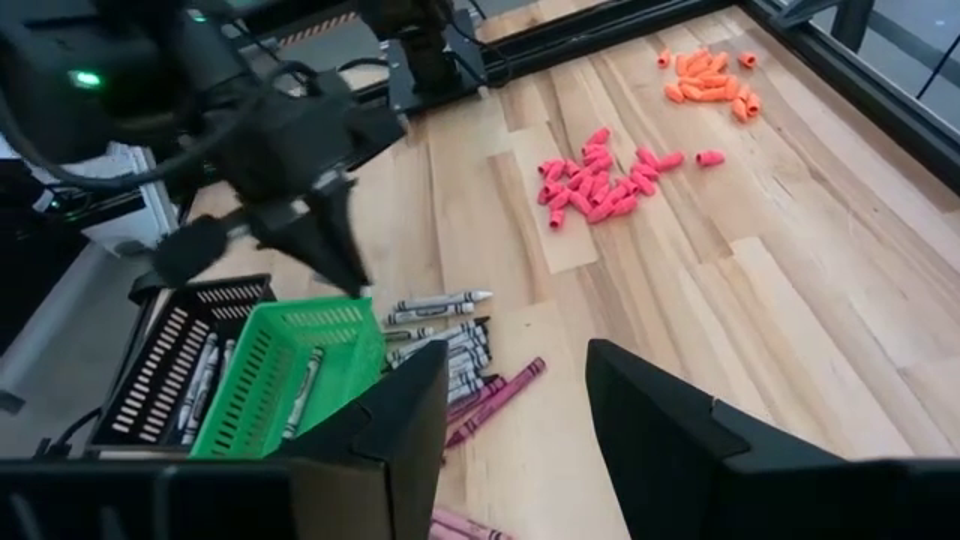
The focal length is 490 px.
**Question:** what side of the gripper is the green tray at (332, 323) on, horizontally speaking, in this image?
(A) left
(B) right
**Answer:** (A) left

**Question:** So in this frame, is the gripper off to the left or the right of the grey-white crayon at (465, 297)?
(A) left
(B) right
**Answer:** (B) right

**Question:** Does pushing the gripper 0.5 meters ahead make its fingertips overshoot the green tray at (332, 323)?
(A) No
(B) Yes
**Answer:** (B) Yes

